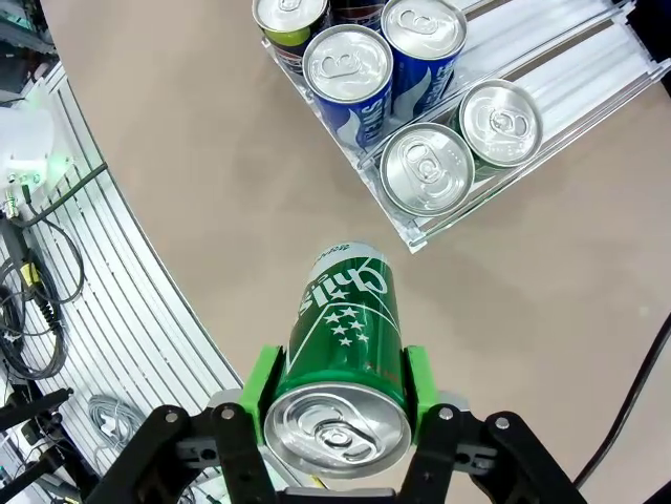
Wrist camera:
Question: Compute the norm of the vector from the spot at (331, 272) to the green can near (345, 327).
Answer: 47 millimetres

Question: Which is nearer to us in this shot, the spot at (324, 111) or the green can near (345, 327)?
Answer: the green can near (345, 327)

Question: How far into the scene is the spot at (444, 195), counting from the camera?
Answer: 197 millimetres

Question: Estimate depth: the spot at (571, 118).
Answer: 302 millimetres

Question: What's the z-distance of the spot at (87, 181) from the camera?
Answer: 482 millimetres

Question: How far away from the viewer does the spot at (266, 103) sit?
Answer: 344 millimetres

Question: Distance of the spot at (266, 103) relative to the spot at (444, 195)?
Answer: 227 millimetres

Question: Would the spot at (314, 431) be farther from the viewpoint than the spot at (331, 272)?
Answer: no

